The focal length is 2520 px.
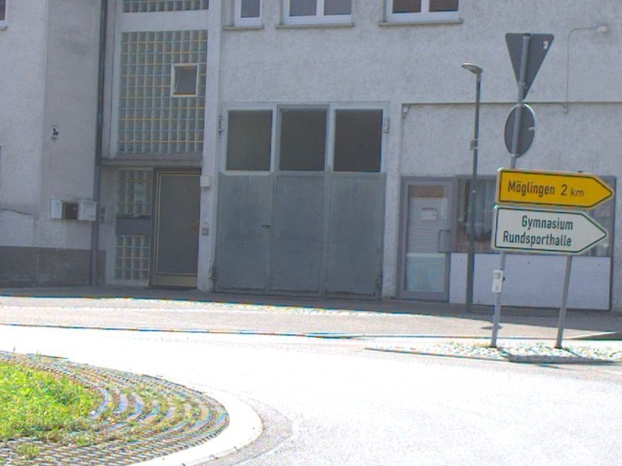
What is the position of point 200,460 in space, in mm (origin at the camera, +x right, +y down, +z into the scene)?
(-573, 1172, 13034)

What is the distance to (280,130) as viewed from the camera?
4560 centimetres

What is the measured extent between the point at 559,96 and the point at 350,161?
422 centimetres

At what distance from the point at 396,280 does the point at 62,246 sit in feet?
20.0

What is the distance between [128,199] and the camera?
45867mm

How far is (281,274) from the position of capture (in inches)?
1734

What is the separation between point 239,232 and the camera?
44608 millimetres

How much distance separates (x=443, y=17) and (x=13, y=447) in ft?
99.0

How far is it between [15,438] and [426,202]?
2964 cm

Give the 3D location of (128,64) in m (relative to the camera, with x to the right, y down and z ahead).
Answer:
(-3.32, -3.06, 45.73)

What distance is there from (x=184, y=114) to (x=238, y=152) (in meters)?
1.43

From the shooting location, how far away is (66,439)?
13.2 m

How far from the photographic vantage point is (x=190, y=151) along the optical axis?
148 ft

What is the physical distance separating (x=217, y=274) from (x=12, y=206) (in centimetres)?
389

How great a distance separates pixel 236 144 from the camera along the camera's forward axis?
44586 millimetres

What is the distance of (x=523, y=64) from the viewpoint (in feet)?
136

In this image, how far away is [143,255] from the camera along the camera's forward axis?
45970 mm

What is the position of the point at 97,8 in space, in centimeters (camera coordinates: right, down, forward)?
(-382, -400, 4494)
